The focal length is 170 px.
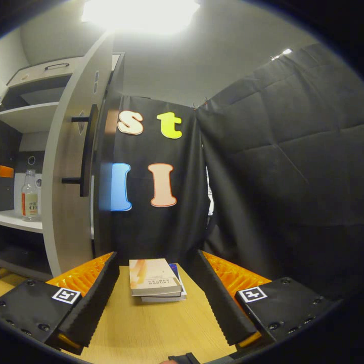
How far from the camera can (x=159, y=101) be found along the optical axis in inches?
43.87

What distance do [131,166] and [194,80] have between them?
4.062ft

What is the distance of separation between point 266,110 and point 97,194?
860 mm

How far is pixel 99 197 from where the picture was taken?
348mm

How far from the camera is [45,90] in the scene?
1.198 feet

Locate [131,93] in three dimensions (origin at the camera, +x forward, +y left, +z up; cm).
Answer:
(112.6, 39.7, 87.3)

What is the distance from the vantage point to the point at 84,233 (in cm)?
27.2

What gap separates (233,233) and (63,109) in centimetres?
92.0

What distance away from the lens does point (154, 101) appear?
1.09 m

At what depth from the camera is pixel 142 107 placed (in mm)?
1021

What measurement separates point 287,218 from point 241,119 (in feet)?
2.08

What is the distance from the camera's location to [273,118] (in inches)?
25.30

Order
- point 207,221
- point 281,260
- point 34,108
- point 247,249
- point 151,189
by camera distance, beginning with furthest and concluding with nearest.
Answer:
point 207,221 → point 151,189 → point 247,249 → point 281,260 → point 34,108

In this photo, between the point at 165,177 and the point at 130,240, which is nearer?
the point at 130,240

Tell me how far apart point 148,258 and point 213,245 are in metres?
0.41

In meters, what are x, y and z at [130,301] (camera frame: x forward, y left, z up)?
(0.403, 0.161, -0.493)

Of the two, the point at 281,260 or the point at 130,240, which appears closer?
the point at 281,260

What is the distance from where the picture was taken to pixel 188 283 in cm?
59.9

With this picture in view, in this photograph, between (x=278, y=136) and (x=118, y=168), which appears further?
(x=118, y=168)

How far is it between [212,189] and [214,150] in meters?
0.29

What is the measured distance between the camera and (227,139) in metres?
0.91

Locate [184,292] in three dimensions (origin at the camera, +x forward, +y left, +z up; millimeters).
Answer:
(472, -29, -468)

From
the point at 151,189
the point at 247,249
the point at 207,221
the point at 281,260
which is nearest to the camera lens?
the point at 281,260
